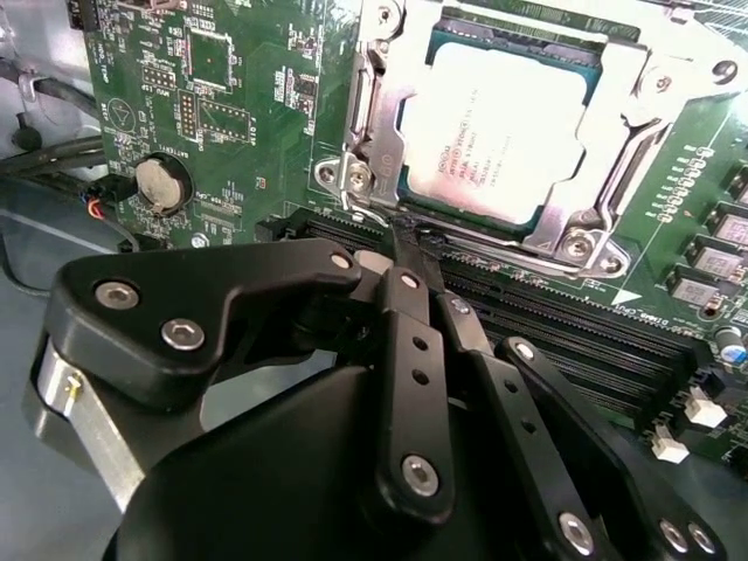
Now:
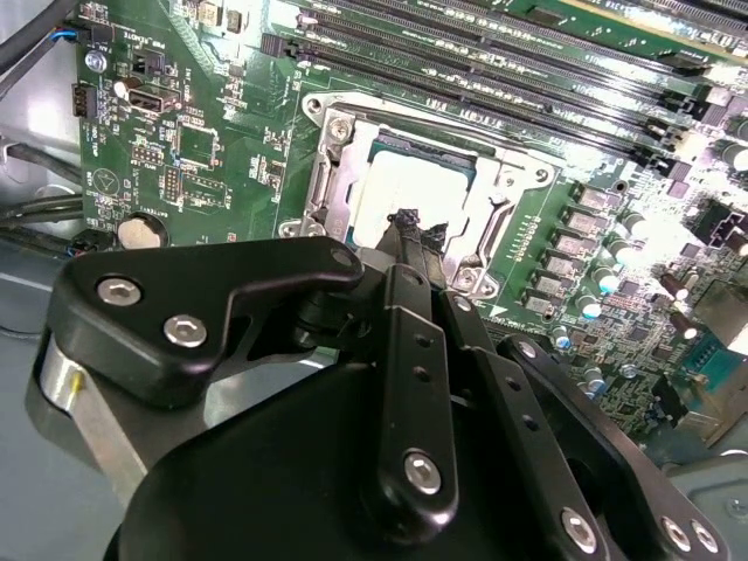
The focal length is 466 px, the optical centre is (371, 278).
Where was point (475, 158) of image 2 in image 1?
[601, 47]
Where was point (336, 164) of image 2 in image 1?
[380, 71]
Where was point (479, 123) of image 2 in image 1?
out of view
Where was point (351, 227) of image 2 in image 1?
[405, 166]
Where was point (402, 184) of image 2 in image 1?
[479, 96]
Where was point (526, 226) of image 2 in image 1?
[685, 164]
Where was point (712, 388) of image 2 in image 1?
out of view
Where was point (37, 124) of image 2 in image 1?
[58, 50]
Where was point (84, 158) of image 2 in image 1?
[96, 86]
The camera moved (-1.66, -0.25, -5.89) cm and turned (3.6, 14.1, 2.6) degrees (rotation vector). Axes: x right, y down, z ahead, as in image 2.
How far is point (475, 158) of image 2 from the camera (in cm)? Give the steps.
Same point in image 1: (601, 47)
Lens distortion: small
Corrected for the turn = (601, 47) rotated by (-3.6, -14.1, -2.6) degrees = (459, 92)
Shift in y = 92 − 158 = -66 px
Pixels from centre = 92 − 278 = -186 px
Depth = (focal length × move down − pixels from centre × move ahead) / shift = (466 × (-0.25) − (-186) × (-5.89)) / (-66) = (-116.5 − 1095.54) / (-66) = -1212.04 / (-66) = 18.4 cm
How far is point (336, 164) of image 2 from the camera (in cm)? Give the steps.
Same point in image 1: (380, 71)
Lens distortion: small
Corrected for the turn = (380, 71) rotated by (-3.6, -14.1, -2.6) degrees = (256, 102)
Shift in x = 256 − 336 = -80 px
Pixels from centre = 256 − 371 = -115 px
Depth = (focal length × move right − pixels from centre × move ahead) / shift = (466 × (-1.66) − (-115) × (-5.89)) / (-80) = (-773.56 − 677.35) / (-80) = -1450.91 / (-80) = 18.1 cm
